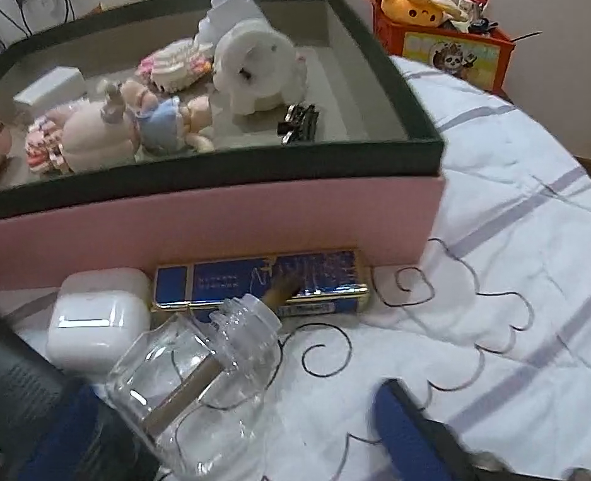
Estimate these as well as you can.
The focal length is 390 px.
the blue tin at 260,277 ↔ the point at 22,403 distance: 10.3 cm
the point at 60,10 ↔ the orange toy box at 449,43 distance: 104.2 cm
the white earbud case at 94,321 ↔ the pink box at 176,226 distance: 4.6 cm
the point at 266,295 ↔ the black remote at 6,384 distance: 10.7 cm
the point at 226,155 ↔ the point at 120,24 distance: 25.0 cm
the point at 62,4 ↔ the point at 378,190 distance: 118.5 cm
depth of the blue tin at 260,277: 14.0 cm
